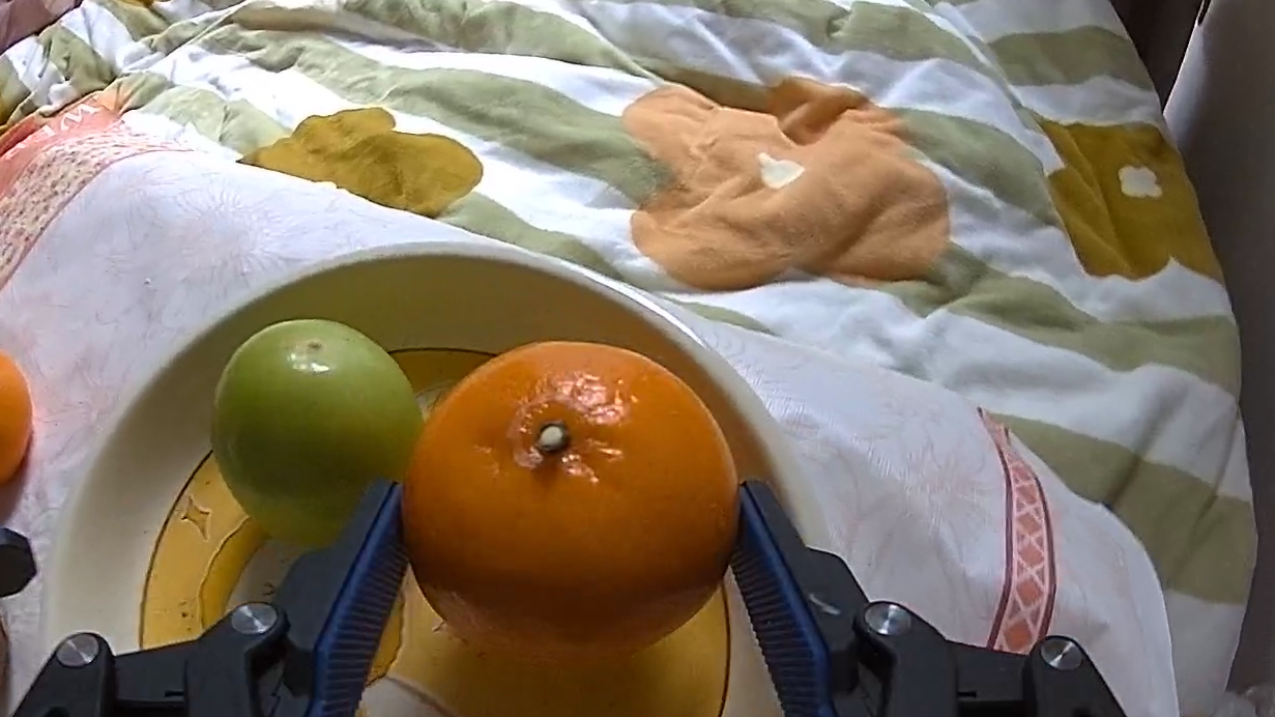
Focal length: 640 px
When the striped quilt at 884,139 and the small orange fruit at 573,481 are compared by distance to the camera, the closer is the small orange fruit.
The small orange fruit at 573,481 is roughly 0.055 meters across.
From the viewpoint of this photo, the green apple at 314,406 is 0.122 meters away.
